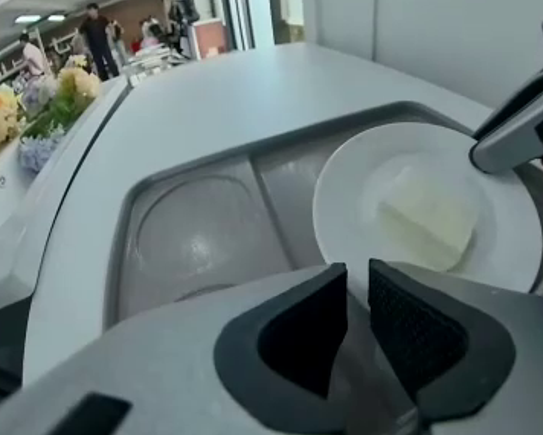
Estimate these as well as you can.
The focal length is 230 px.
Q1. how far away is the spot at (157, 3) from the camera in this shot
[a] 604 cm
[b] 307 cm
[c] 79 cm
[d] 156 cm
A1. b

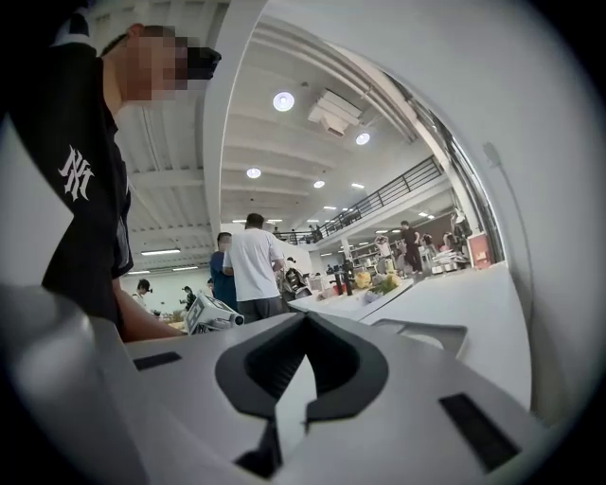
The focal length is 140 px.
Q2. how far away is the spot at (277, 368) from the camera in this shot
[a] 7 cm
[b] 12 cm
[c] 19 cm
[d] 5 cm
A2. a

